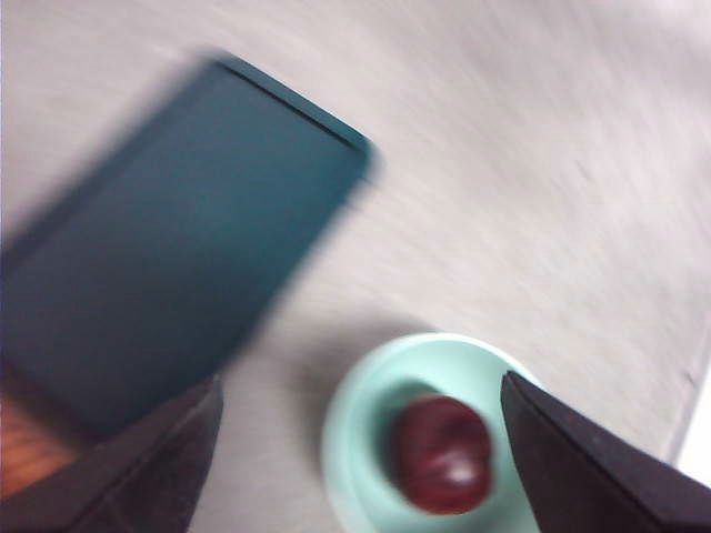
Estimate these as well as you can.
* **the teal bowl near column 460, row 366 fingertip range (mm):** 198
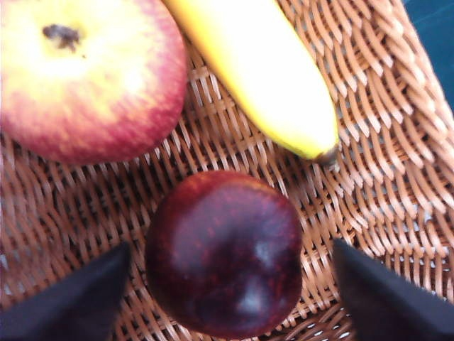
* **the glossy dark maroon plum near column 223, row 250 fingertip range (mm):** 24
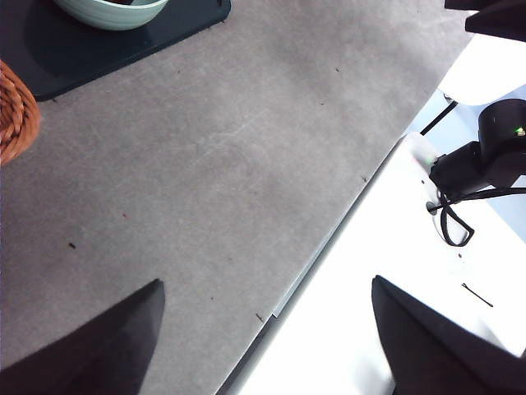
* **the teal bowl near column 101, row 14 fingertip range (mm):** 285
